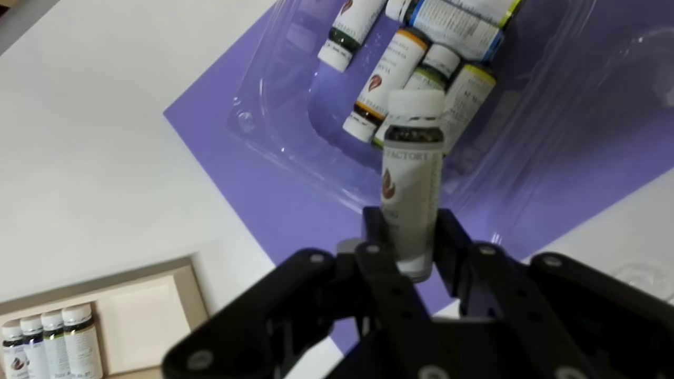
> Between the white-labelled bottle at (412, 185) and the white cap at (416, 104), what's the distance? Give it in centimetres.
Somewhere around 3.1 centimeters.
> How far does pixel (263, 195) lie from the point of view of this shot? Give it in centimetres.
About 31.4 centimeters.
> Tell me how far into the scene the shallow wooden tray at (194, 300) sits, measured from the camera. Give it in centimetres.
32.9 centimeters, roughly.
